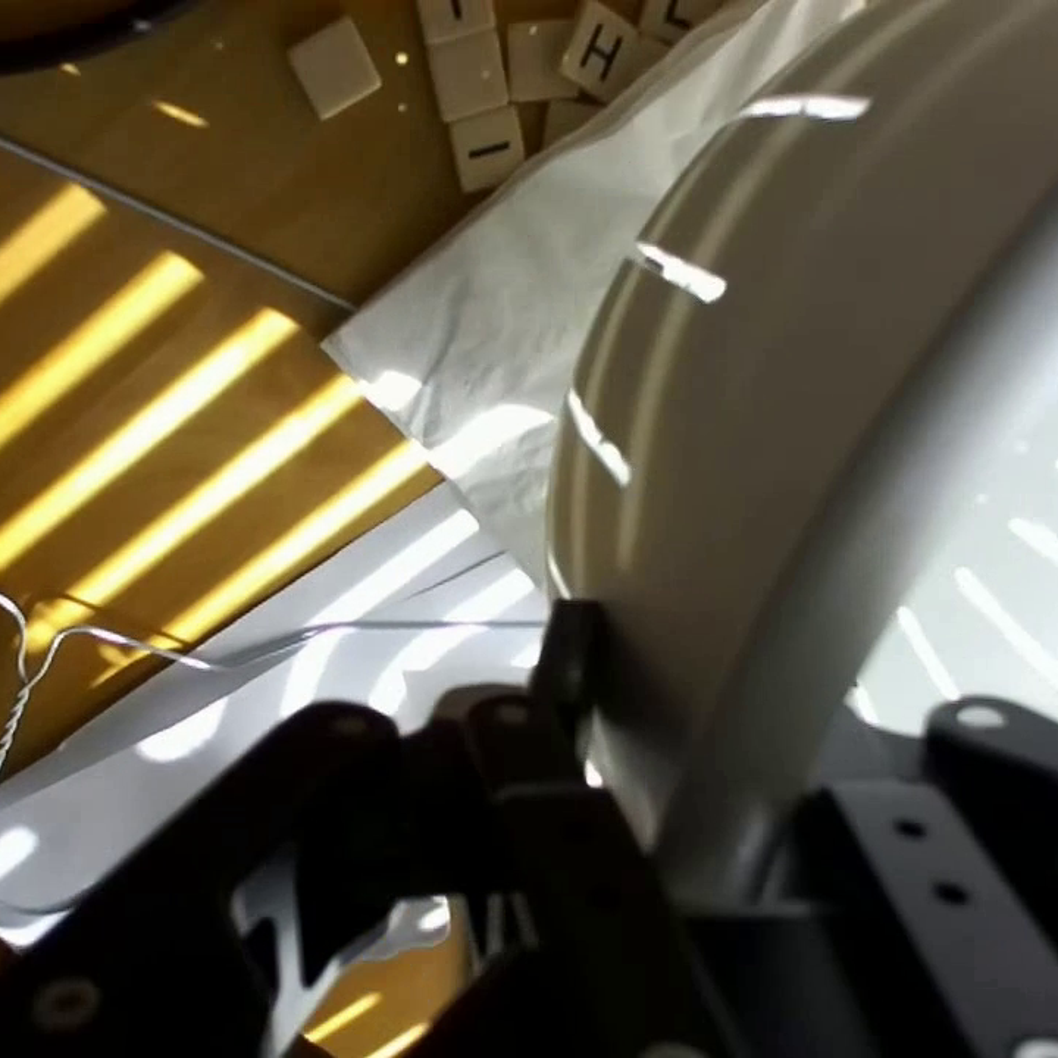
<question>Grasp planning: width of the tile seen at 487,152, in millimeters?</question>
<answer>19 mm</answer>
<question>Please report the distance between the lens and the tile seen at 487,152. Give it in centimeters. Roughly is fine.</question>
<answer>29 cm</answer>
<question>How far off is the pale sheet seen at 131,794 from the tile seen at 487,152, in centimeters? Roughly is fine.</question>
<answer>23 cm</answer>
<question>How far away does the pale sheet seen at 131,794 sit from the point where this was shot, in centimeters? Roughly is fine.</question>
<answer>36 cm</answer>
